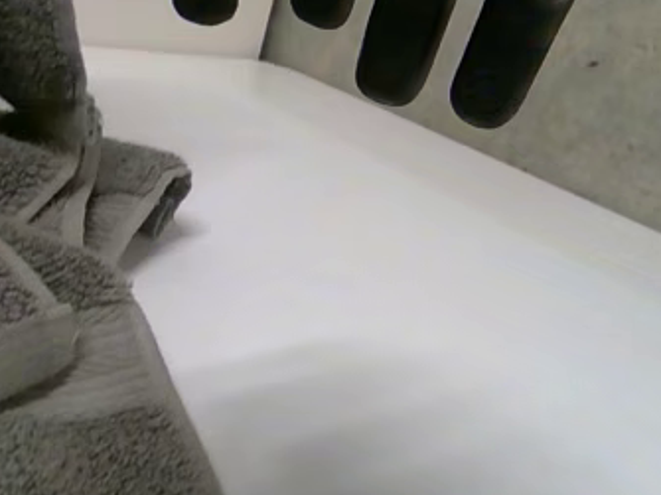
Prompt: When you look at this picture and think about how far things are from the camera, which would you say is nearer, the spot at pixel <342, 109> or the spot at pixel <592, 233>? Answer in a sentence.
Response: The closer one is the spot at pixel <592, 233>.

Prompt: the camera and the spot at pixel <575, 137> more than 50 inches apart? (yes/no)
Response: no

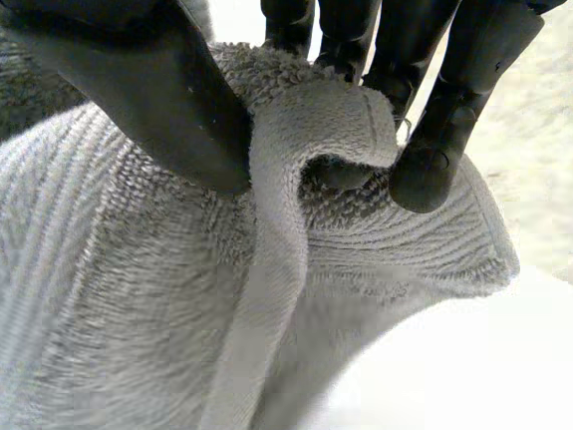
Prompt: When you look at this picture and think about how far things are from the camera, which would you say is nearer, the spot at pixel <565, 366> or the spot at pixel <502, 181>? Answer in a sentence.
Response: The closer one is the spot at pixel <565, 366>.

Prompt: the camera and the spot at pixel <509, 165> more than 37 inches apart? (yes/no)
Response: no

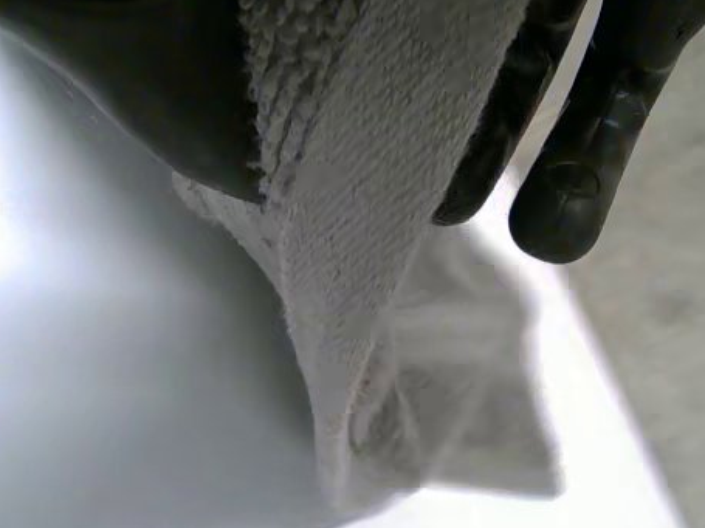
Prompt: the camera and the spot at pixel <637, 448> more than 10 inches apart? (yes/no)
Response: yes

